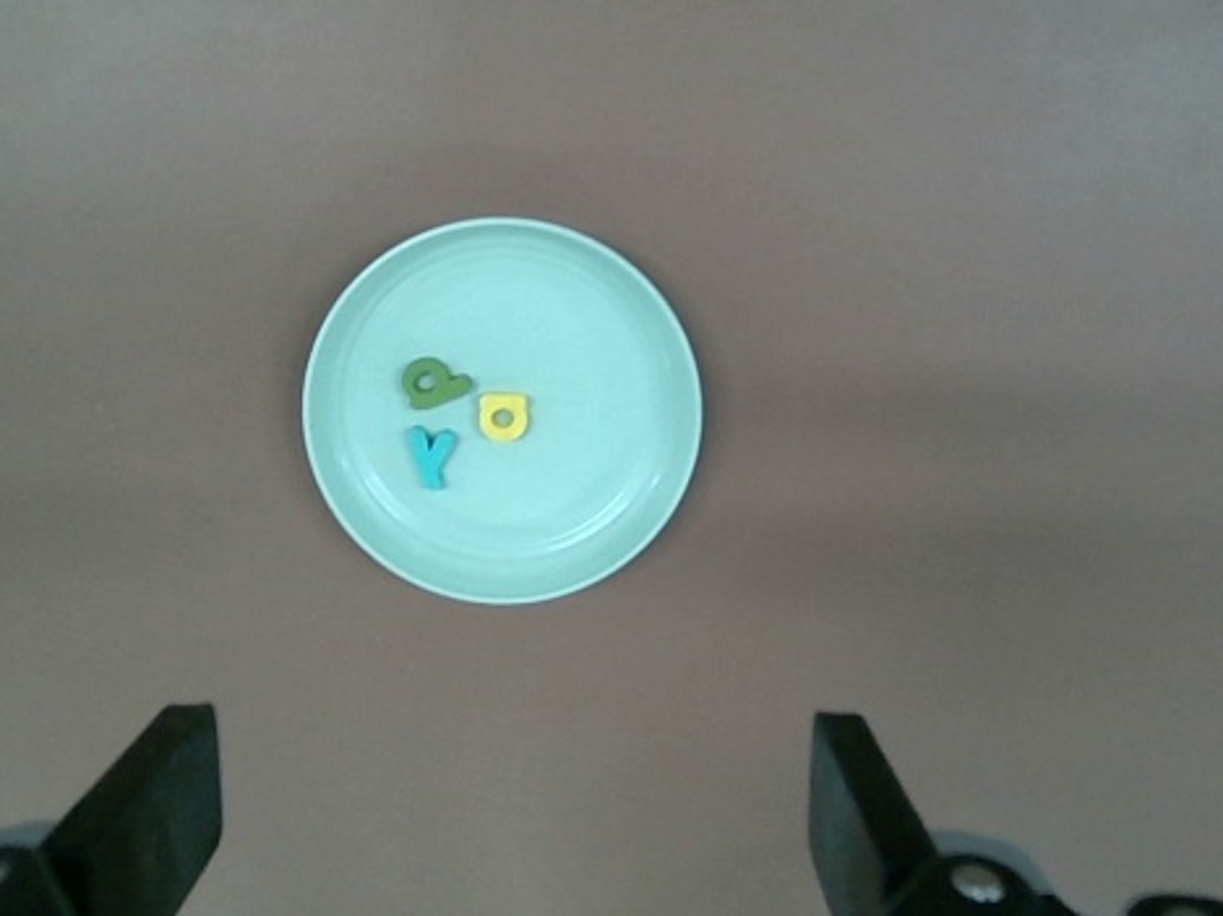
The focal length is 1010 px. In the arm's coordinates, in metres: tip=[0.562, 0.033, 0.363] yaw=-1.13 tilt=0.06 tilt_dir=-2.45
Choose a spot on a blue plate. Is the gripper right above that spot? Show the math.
Blue plate: pixel (528, 309)
Where the gripper would land: (551, 360)
Gap right in the picture ≈ -0.010 m
Gap up in the picture ≈ 0.027 m
Picture right, in the arm's axes = (cos(yaw), sin(yaw)) = (cos(-1.13), sin(-1.13)) = (0.427, -0.904)
Picture up, in the arm's axes = (-sin(yaw), cos(yaw)) = (0.904, 0.427)
Move = gap right × picture right + gap up × picture up = -0.010 × (0.427, -0.904) + 0.027 × (0.904, 0.427) = (0.020, 0.021) m
Target = tip + move = (0.562, 0.033) + (0.020, 0.021) = (0.582, 0.054) m
Distance to move = √(0.020² + 0.021²) = 0.029 m
Lined up (within 0.02 m)? 0.029 ≥ 0.02, so no
